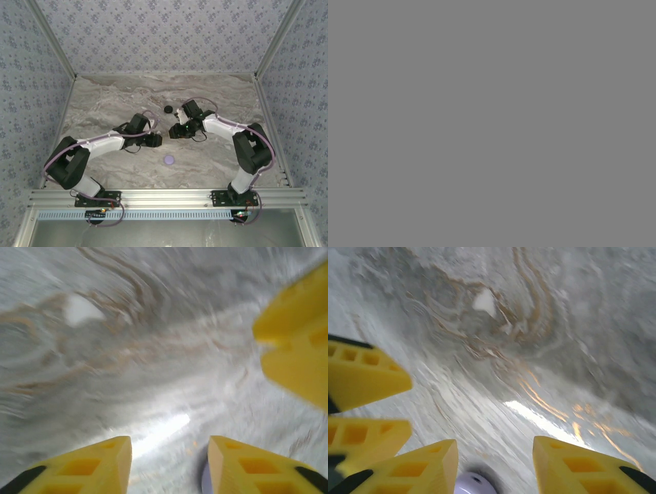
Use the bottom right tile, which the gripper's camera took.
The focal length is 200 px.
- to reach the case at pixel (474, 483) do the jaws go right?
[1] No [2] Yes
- [1]
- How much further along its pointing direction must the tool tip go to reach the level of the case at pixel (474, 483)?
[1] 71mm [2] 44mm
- [2]
